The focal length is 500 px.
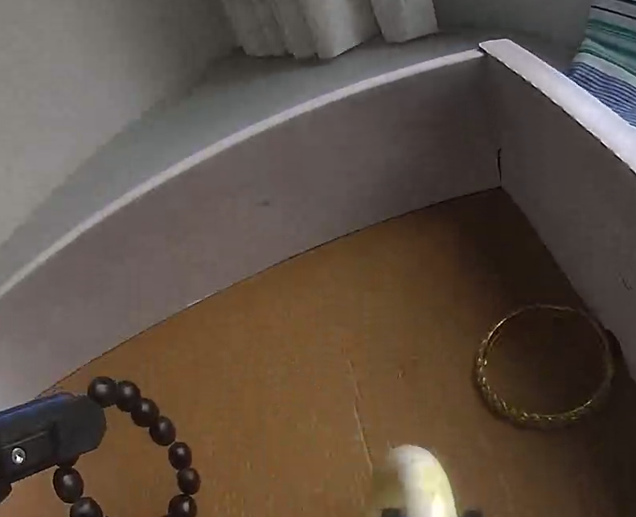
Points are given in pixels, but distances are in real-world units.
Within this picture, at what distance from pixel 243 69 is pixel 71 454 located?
2.224 ft

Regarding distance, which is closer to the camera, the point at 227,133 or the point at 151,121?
the point at 227,133

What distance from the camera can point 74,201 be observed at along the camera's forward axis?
0.65 m

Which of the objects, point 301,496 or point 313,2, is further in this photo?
point 313,2

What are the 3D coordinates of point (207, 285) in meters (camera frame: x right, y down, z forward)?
(-0.076, 0.016, 0.337)

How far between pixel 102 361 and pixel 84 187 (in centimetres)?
40.6

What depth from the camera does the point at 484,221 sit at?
0.29m

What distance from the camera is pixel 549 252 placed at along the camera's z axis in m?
0.26

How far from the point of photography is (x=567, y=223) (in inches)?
8.76

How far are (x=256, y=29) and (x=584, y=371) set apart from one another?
2.196 feet

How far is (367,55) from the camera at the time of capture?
0.58m

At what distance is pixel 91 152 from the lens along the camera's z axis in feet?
2.53

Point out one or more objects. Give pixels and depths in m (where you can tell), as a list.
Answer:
- box wall (357, 158): 0.292 m
- gold bangle (546, 367)

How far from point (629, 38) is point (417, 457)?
1.409ft

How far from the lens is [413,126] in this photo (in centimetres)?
28.0

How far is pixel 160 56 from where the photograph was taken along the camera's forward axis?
2.520 ft

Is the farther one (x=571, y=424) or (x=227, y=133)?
(x=227, y=133)

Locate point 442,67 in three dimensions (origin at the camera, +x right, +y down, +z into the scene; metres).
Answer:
(0.062, -0.109, 0.256)
